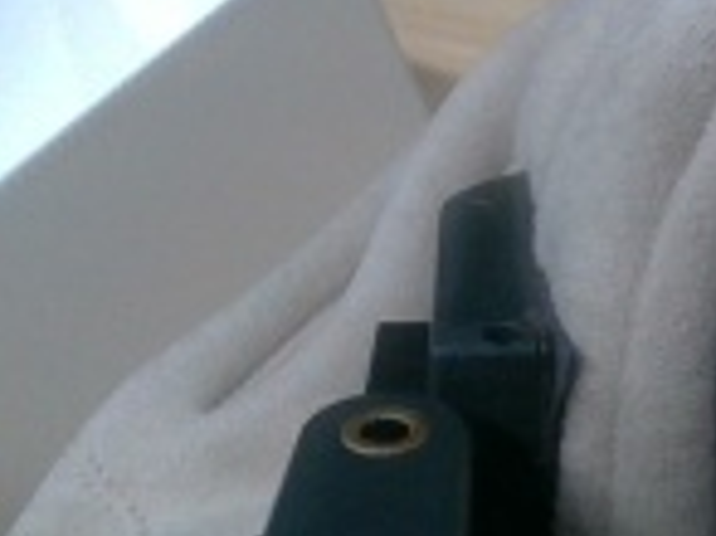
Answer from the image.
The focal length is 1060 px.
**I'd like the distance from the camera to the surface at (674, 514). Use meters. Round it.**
The depth is 0.08 m.

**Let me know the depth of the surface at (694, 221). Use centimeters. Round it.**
It's roughly 8 cm from the lens.

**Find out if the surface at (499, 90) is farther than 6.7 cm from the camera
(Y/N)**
Y

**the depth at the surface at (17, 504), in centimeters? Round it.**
The surface at (17, 504) sits about 29 cm away.

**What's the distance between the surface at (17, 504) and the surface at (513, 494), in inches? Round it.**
Around 9 in.

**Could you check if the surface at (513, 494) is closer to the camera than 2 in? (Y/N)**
N

